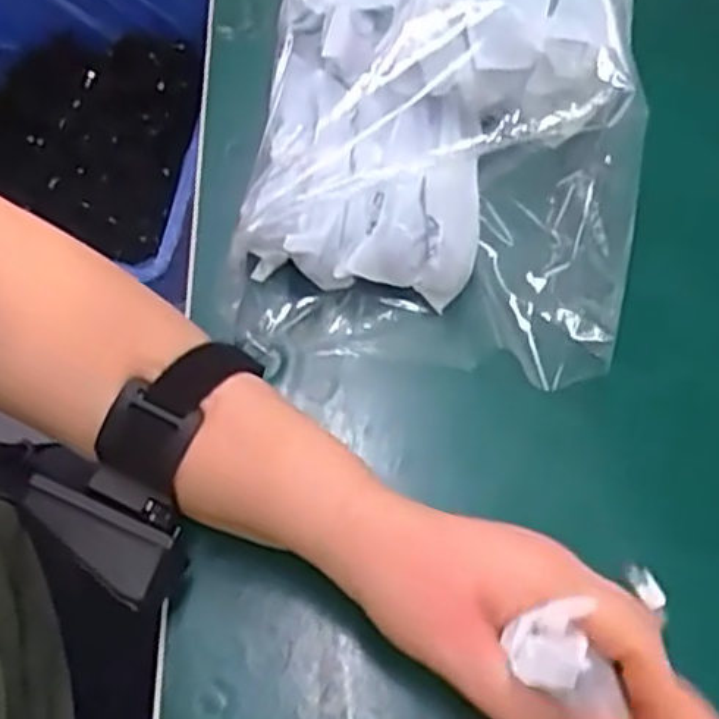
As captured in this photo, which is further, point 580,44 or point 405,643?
point 580,44

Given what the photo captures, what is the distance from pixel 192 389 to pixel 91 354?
1.71 inches

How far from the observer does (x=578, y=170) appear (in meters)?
0.475

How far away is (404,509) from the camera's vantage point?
354mm

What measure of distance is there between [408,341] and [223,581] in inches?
5.79

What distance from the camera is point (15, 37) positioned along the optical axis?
4.408ft

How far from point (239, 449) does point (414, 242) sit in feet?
0.515

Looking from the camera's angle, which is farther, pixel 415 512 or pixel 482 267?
pixel 482 267

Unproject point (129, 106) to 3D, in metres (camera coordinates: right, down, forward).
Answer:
(-0.329, -0.363, 1.280)

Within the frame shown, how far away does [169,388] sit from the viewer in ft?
1.195

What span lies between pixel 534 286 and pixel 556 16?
14.1 cm

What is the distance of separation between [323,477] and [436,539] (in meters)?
0.050

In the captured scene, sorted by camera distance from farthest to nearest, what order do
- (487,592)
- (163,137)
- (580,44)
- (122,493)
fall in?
(163,137) → (580,44) → (122,493) → (487,592)

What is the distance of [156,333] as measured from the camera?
1.236 ft

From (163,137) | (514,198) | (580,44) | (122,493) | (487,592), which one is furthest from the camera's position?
(163,137)

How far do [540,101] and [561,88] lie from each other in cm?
1.9

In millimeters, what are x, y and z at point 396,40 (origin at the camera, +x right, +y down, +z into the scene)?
(19, -161, 444)

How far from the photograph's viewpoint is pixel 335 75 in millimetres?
491

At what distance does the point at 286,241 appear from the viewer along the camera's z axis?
441mm

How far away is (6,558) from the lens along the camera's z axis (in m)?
0.496

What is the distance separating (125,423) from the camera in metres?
0.362

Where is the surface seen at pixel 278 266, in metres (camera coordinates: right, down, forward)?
(-0.042, -0.049, 0.466)

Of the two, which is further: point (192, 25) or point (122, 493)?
point (192, 25)
